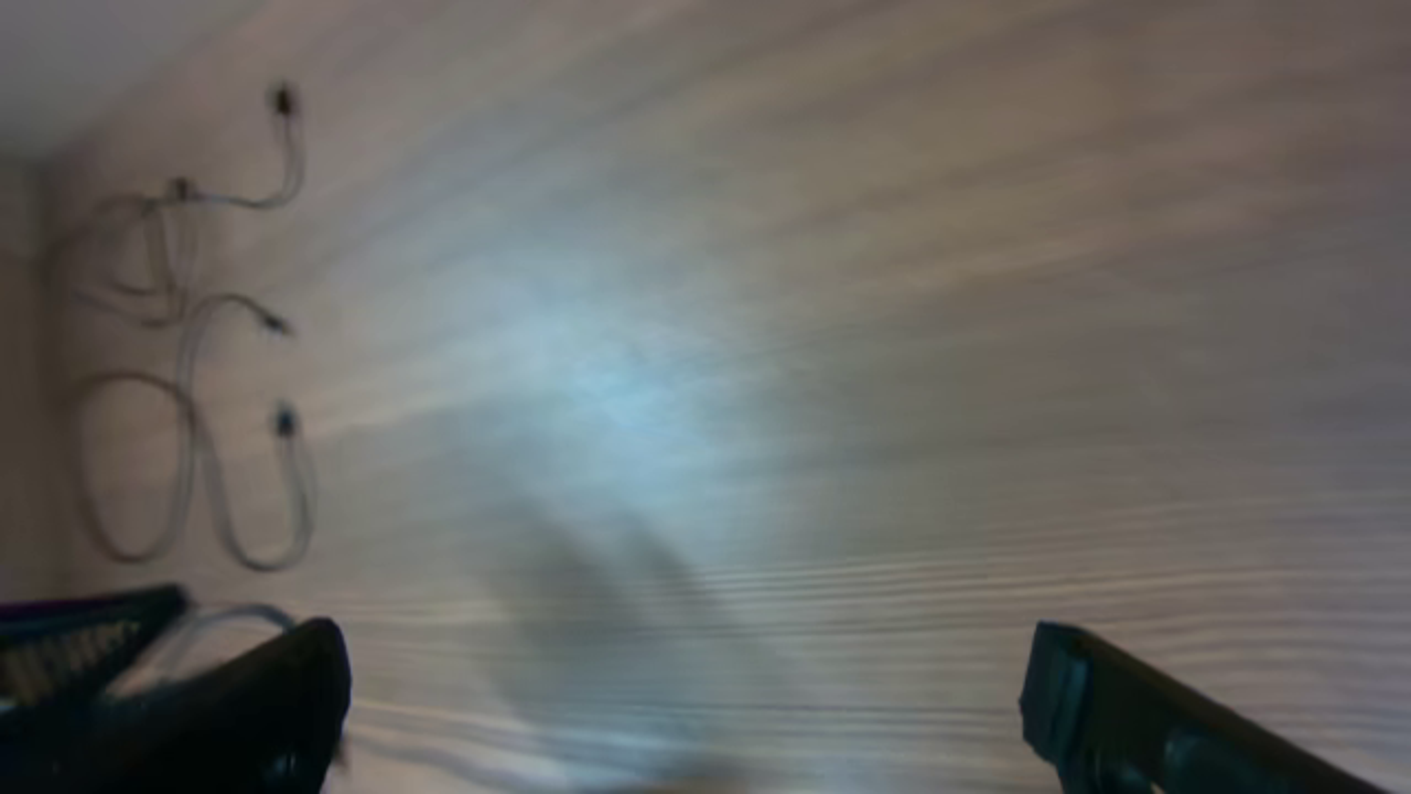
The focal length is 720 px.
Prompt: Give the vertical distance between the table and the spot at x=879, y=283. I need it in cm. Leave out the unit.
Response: 0.0

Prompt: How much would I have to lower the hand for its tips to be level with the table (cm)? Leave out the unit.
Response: 28.4

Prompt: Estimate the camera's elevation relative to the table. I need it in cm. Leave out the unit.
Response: 37.0

